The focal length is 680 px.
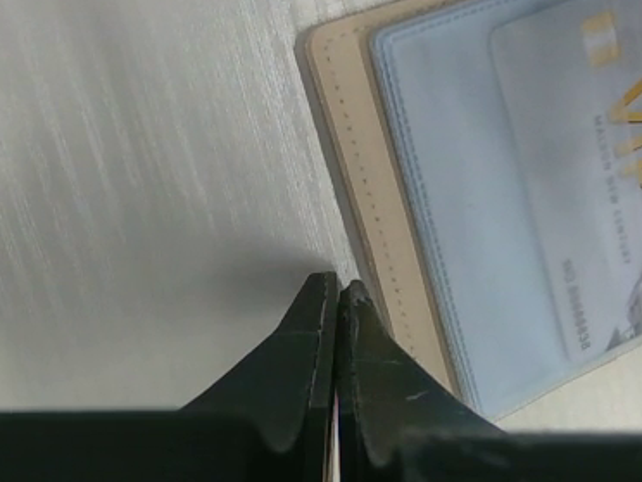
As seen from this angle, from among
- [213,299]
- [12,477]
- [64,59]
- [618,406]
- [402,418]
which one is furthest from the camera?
[618,406]

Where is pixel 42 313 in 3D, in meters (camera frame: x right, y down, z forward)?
(-0.055, 0.014, 0.135)

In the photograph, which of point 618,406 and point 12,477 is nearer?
point 12,477

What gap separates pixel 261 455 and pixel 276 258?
108 millimetres

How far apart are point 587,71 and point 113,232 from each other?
0.365 feet

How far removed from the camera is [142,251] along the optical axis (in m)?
0.14

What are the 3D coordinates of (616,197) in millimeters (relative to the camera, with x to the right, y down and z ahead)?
(73, -11, 164)

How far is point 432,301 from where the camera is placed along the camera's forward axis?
0.516 ft

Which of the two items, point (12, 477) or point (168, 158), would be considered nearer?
point (12, 477)

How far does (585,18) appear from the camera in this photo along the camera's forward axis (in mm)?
150

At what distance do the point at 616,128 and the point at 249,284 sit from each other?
9.5 cm

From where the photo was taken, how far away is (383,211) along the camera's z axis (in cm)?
14.9

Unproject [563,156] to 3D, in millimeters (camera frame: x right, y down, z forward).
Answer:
(57, -20, 156)

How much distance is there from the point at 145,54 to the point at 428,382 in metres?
0.08

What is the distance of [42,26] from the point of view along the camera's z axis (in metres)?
0.12

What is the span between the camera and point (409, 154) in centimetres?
14.6

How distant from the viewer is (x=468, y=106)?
0.15m

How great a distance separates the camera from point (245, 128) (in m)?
0.14

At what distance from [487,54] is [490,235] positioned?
0.04 metres

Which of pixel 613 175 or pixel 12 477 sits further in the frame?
pixel 613 175

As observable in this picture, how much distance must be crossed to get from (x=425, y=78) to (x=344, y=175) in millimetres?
27

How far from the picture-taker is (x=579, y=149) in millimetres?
157

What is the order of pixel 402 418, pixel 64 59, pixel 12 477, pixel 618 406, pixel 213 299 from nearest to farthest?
pixel 12 477, pixel 402 418, pixel 64 59, pixel 213 299, pixel 618 406
